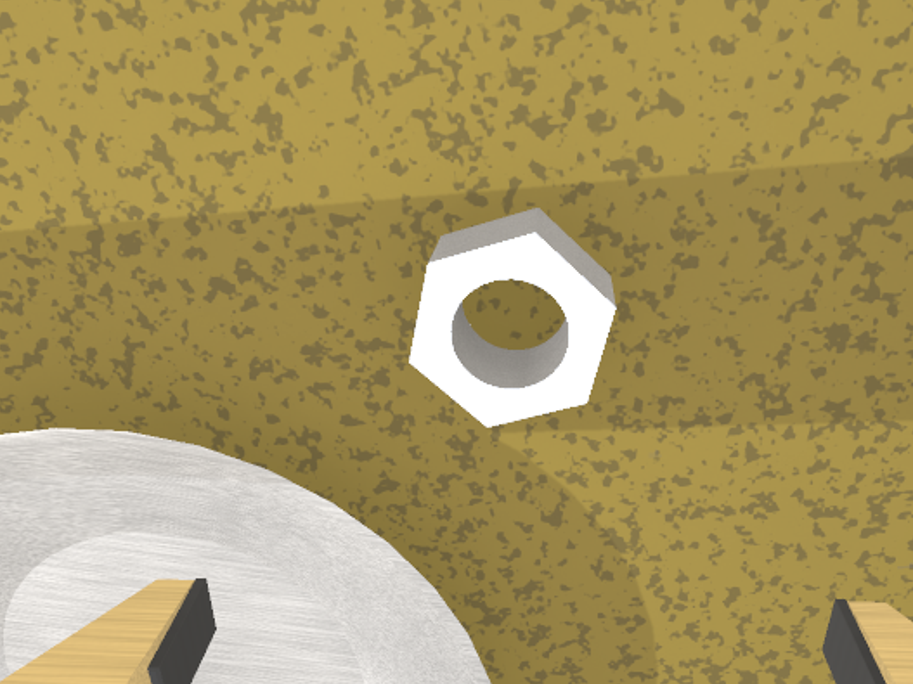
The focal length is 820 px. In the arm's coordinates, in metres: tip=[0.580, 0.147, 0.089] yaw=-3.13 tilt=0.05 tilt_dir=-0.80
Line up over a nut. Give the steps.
Nut: pixel (489, 366)
Going straight down, the gripper lands at: (532, 405)
Error right in the picture ≈ -0.010 m
Error up in the picture ≈ 0.005 m
Picture right, in the arm's axes = (cos(yaw), sin(yaw)) = (cos(-3.13), sin(-3.13)) = (-1.000, -0.012)
Picture up, in the arm's axes = (-sin(yaw), cos(yaw)) = (0.012, -1.000)
Move = error right × picture right + error up × picture up = -0.010 × (-1.000, -0.012) + 0.005 × (0.012, -1.000) = (0.010, -0.005) m
Goal = tip + move = (0.580, 0.147) + (0.010, -0.005) = (0.590, 0.142) m
Length of the move = √(0.010² + (-0.005)²) = 0.011 m
Already lined up (within 0.02 m)? 0.011 < 0.02, so yes
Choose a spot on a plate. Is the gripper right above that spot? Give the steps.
Plate: pixel (290, 665)
Going straight down, the gripper lands at: (532, 405)
Error right in the picture ≈ -0.067 m
Error up in the picture ≈ -0.095 m
Picture right, in the arm's axes = (cos(yaw), sin(yaw)) = (cos(-3.13), sin(-3.13)) = (-1.000, -0.012)
Picture up, in the arm's axes = (-sin(yaw), cos(yaw)) = (0.012, -1.000)
Move = error right × picture right + error up × picture up = -0.067 × (-1.000, -0.012) + (-0.095) × (0.012, -1.000) = (0.066, 0.096) m
Goal = tip + move = (0.580, 0.147) + (0.066, 0.096) = (0.646, 0.243) m
Length of the move = √(0.066² + 0.096²) = 0.116 m
Lined up (within 0.02 m)? 0.116 ≥ 0.02, so no
